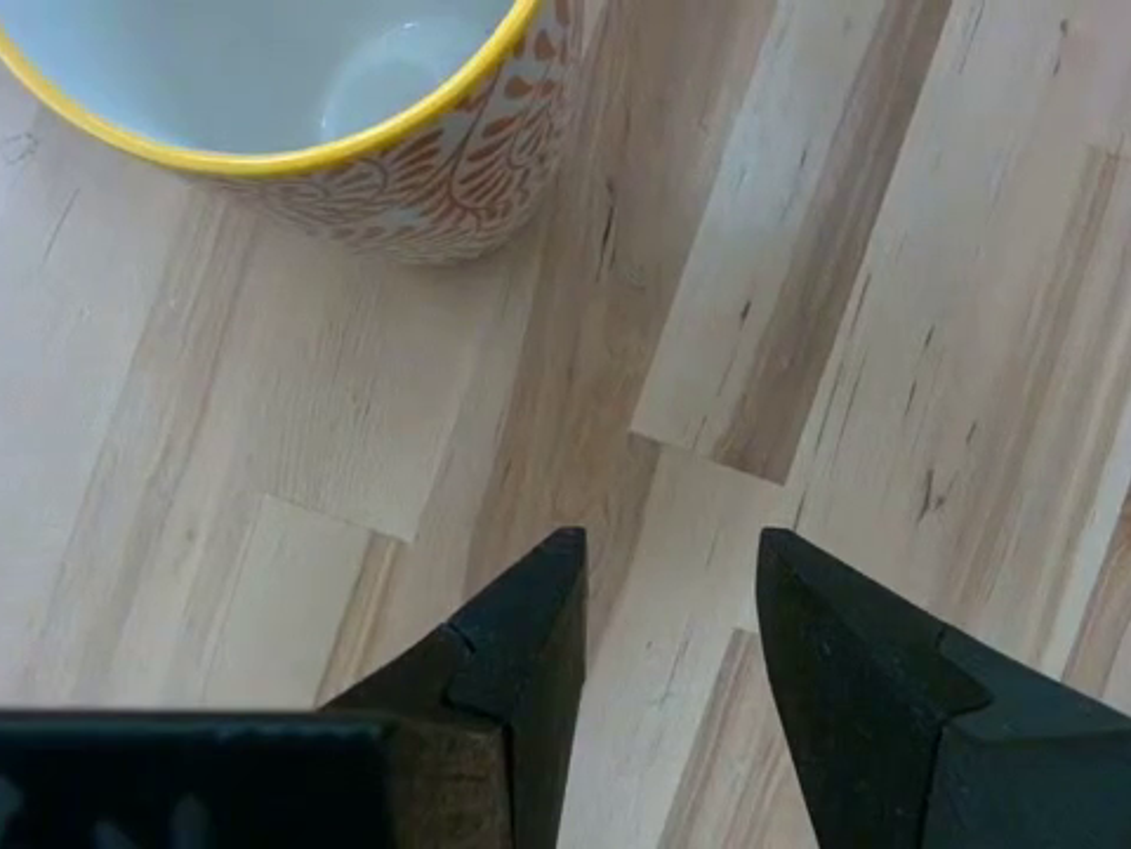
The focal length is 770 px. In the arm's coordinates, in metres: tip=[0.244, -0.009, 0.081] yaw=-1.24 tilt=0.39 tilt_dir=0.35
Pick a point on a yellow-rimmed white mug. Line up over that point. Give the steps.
Yellow-rimmed white mug: pixel (397, 178)
Where the gripper would land: (656, 517)
Gap right in the picture ≈ -0.042 m
Gap up in the picture ≈ 0.056 m
Picture right, in the arm's axes = (cos(yaw), sin(yaw)) = (cos(-1.24), sin(-1.24)) = (0.325, -0.946)
Picture up, in the arm's axes = (-sin(yaw), cos(yaw)) = (0.946, 0.325)
Move = gap right · picture right + gap up · picture up = -0.042 · (0.325, -0.946) + 0.056 · (0.946, 0.325) = (0.039, 0.058) m
Goal = tip + move = (0.244, -0.009) + (0.039, 0.058) = (0.283, 0.049) m
Length of the move = √(0.039² + 0.058²) = 0.070 m
Lined up before moving (within 0.02 m)? 0.070 ≥ 0.02, so no
